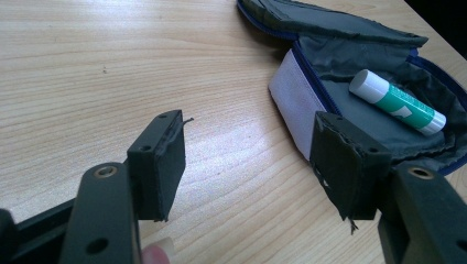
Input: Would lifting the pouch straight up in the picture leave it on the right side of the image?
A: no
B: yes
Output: B: yes
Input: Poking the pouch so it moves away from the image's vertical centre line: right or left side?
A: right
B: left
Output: B: left
